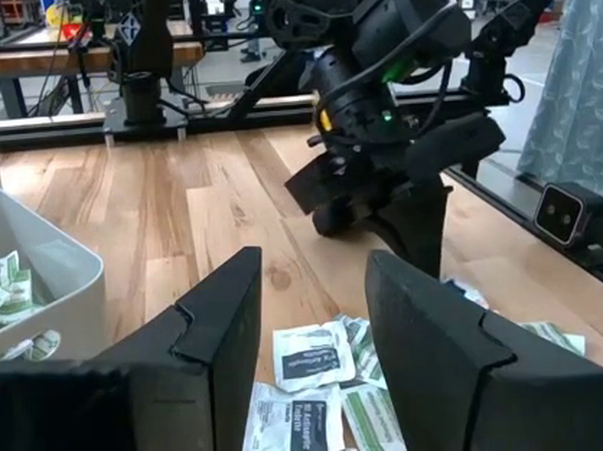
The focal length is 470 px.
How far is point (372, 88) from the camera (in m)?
0.330
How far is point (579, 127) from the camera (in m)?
1.762
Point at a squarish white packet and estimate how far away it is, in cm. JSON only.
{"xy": [312, 355], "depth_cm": 29.5}
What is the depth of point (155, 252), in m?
0.416
